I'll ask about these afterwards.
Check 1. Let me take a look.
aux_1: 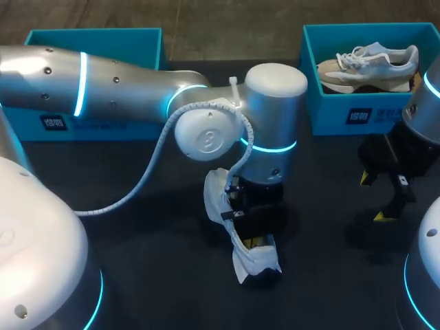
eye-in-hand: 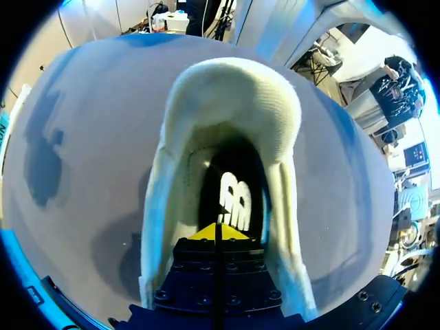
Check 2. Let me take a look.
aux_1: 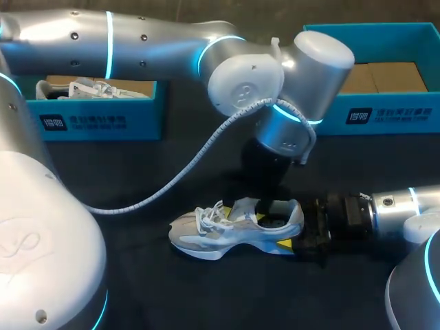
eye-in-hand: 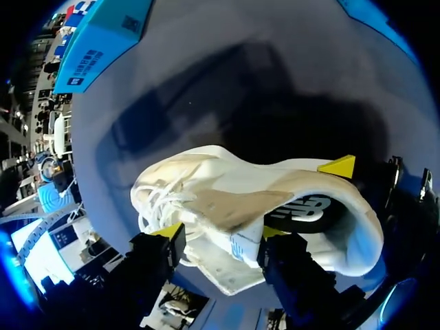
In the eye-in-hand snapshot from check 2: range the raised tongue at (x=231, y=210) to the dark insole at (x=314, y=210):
4 in
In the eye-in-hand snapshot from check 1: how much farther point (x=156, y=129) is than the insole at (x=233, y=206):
2 in
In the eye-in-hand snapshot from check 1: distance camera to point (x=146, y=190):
5 in
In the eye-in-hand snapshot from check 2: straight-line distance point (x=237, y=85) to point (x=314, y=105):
4 in
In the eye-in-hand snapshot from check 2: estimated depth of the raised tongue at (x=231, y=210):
3 in
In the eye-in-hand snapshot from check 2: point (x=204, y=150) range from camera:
7 in
